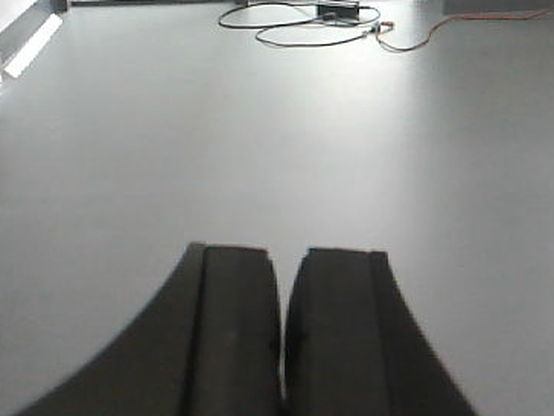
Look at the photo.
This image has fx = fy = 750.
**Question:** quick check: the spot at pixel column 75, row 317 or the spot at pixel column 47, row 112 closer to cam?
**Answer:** The spot at pixel column 75, row 317.

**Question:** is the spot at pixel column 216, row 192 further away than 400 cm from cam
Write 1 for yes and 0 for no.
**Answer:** 0

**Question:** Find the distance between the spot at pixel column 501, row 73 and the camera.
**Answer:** Approx. 242 cm.

